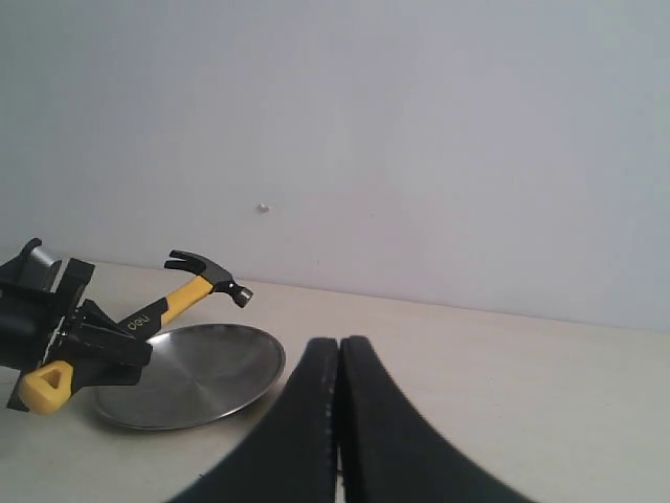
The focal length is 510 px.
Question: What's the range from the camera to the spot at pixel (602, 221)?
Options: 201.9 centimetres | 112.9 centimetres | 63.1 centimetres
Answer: 63.1 centimetres

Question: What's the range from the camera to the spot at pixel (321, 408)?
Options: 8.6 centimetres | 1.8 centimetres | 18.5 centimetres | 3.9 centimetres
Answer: 8.6 centimetres

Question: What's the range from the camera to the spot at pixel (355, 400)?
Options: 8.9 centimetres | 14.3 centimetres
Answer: 8.9 centimetres

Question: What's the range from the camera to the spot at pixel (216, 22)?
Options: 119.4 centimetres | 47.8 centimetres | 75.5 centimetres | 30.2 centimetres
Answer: 75.5 centimetres

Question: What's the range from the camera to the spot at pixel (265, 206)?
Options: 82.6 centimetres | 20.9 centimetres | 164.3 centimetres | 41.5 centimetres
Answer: 82.6 centimetres

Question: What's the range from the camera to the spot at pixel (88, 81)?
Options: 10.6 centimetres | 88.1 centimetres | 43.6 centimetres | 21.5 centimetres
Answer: 88.1 centimetres

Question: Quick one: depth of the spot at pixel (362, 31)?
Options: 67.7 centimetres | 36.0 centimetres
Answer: 67.7 centimetres

